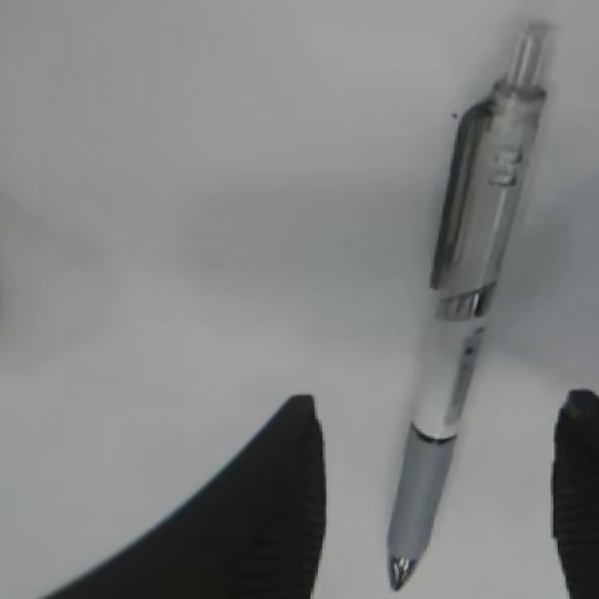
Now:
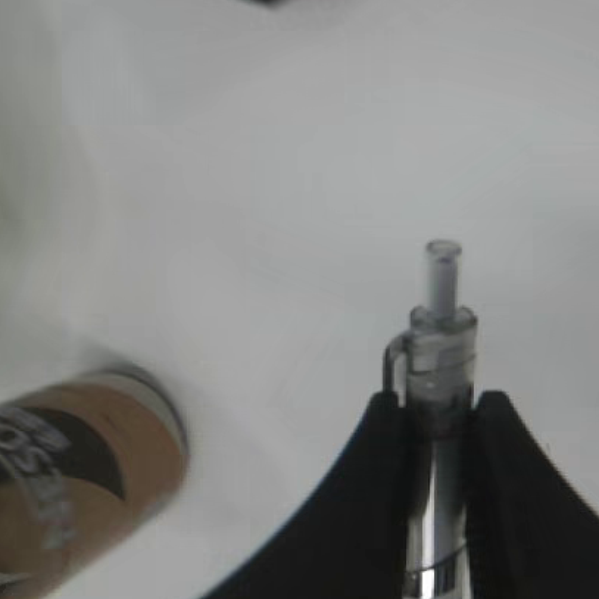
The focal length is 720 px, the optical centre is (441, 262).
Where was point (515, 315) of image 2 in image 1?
out of view
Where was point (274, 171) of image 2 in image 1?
out of view
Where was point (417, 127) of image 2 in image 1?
out of view
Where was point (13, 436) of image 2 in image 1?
out of view
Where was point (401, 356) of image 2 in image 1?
moved
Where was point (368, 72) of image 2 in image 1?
out of view
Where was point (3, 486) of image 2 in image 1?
out of view
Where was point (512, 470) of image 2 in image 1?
on the gripper
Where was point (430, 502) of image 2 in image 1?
moved
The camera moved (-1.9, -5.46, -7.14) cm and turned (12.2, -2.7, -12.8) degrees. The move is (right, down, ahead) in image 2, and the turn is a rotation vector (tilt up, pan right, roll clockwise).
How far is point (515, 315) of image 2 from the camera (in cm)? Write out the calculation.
In image 1: out of view, so can't triangulate
Depth by eye ≈ 22.0 cm
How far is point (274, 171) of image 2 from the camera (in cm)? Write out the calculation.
In image 1: out of view, so can't triangulate
Depth by eye ≈ 23.7 cm
